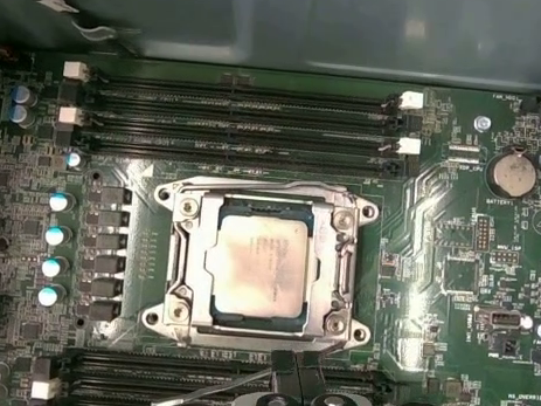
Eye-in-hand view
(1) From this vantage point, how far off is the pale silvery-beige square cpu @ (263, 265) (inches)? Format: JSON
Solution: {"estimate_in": 8.0}
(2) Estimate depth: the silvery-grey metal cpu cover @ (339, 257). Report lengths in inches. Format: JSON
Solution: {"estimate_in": 8.1}
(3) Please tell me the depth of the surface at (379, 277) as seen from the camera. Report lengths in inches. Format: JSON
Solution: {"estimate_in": 8.4}
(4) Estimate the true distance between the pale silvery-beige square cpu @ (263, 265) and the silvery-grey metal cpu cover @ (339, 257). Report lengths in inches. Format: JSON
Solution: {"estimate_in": 1.3}
